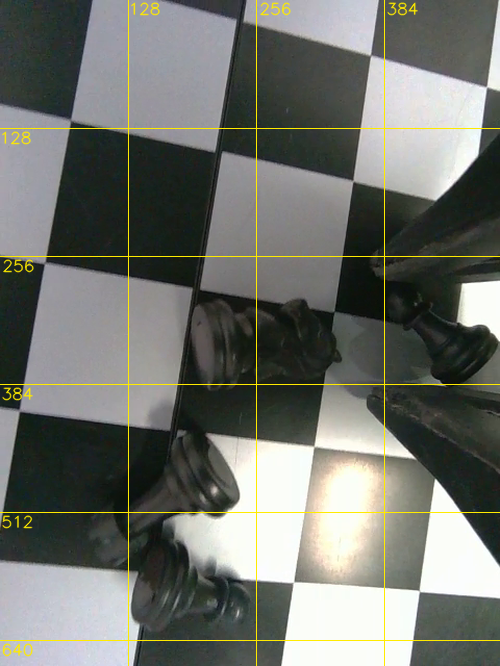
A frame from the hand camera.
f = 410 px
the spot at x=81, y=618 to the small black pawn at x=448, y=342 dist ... 4 inches
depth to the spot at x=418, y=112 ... 4 inches
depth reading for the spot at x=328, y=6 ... 4 inches
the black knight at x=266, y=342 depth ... 3 inches
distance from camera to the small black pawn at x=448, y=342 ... 4 inches
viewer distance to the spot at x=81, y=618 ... 3 inches
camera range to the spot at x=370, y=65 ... 4 inches
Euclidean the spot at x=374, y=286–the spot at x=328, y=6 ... 3 inches
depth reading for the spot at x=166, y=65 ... 4 inches
